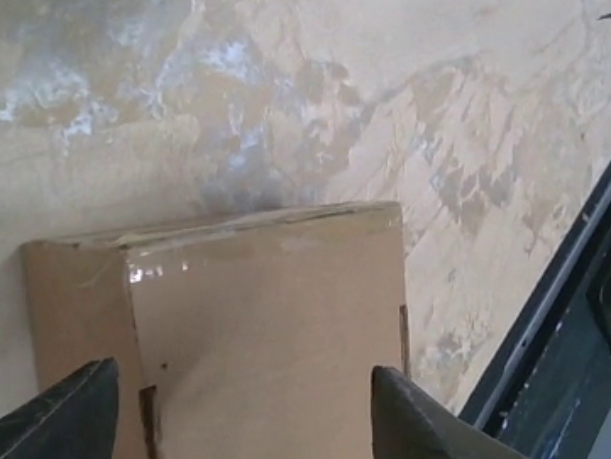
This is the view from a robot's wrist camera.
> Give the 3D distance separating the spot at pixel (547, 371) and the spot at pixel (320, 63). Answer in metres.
0.281 m
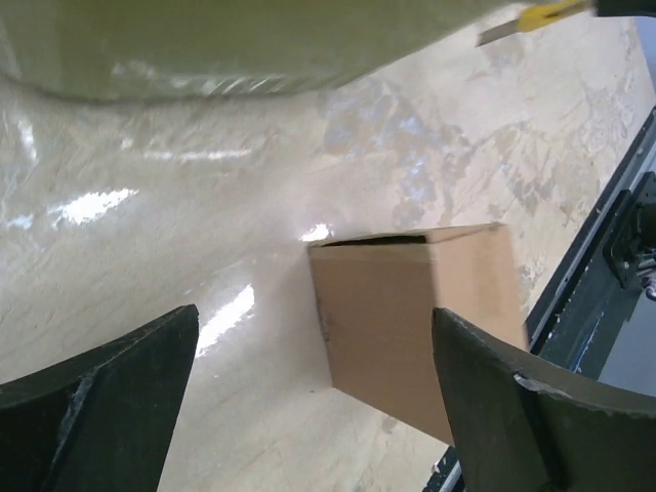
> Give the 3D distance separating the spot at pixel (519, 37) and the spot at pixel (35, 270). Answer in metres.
0.481 m
